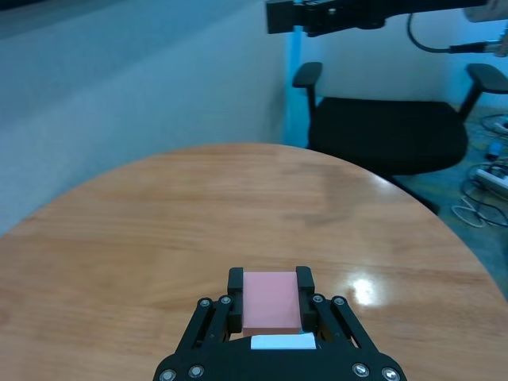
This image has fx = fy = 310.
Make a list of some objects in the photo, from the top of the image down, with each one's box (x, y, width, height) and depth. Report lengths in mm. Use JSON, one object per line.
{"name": "black office chair", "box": [293, 62, 215, 152], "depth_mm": 1079}
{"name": "white power strip", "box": [475, 169, 33, 28], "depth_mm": 1365}

